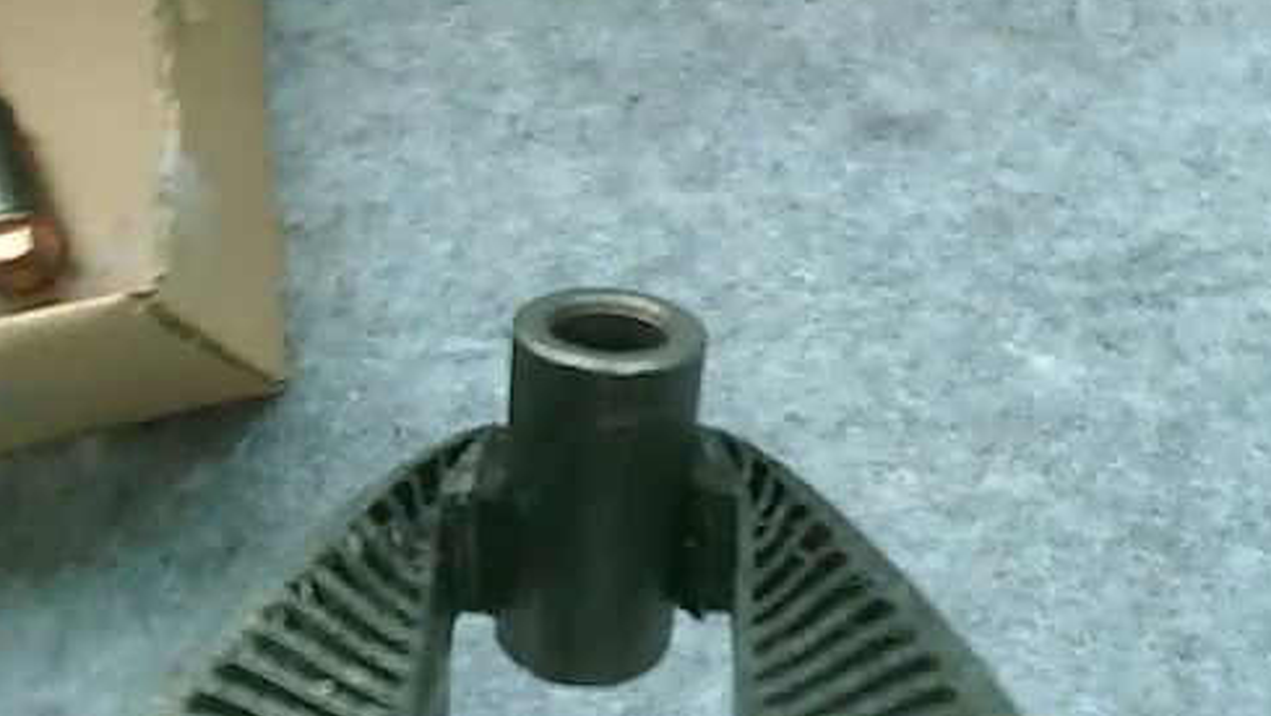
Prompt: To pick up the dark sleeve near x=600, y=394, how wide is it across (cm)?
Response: around 1.8 centimetres

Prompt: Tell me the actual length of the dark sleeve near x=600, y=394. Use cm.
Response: around 3.9 centimetres

